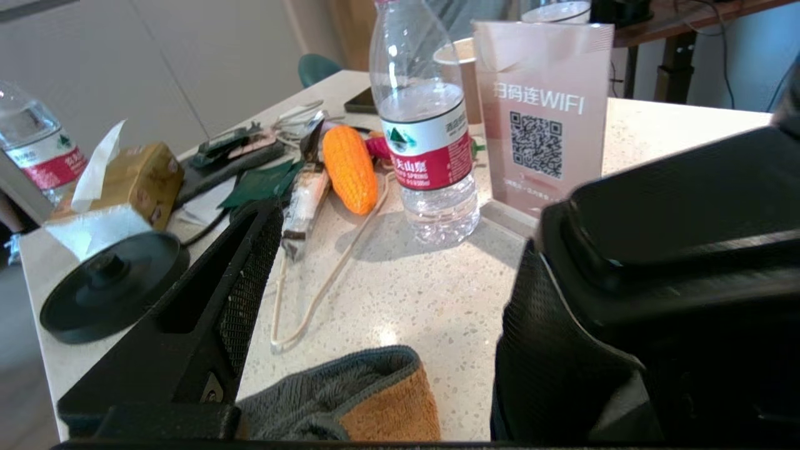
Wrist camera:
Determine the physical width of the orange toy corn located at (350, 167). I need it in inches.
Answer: about 1.8 in
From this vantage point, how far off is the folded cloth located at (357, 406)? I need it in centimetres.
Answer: about 20.8 cm
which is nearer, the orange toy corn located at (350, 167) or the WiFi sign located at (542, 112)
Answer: the WiFi sign
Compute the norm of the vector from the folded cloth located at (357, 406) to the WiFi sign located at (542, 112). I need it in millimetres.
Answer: about 214 mm
